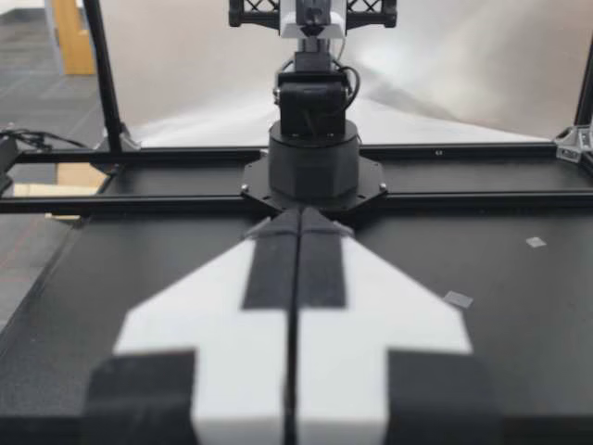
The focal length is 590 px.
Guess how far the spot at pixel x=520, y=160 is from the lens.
38.1 inches
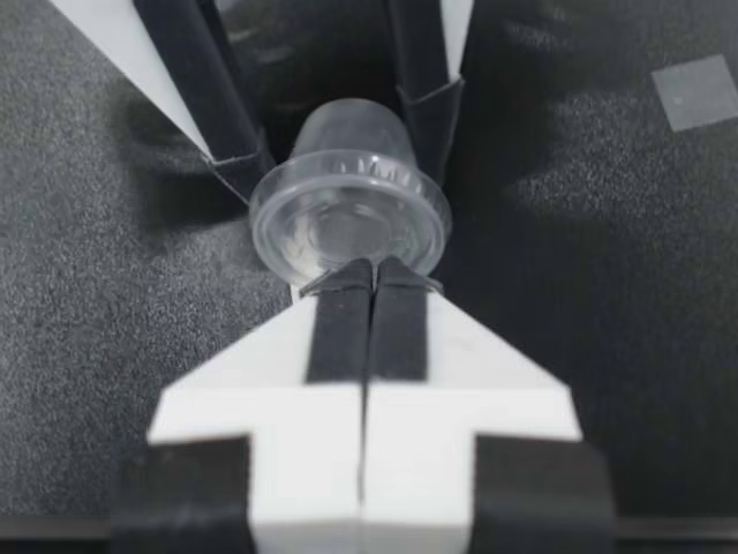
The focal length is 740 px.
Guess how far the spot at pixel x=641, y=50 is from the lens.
7.8 inches
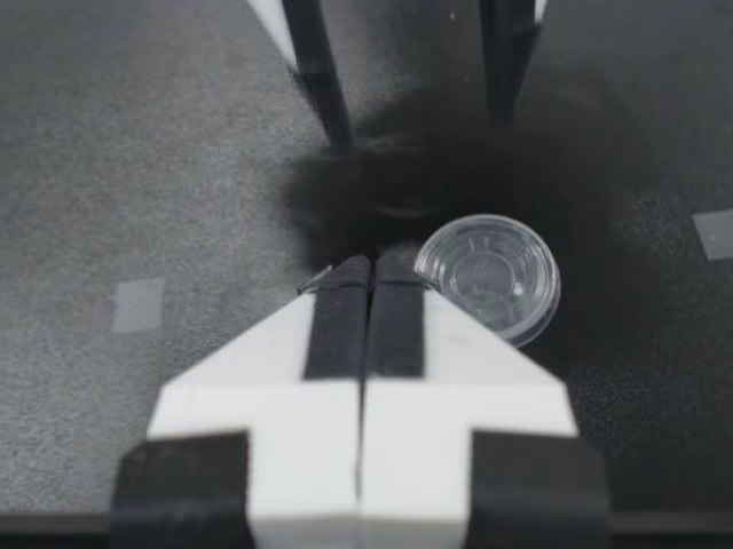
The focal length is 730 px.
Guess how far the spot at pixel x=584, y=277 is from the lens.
10.2 inches
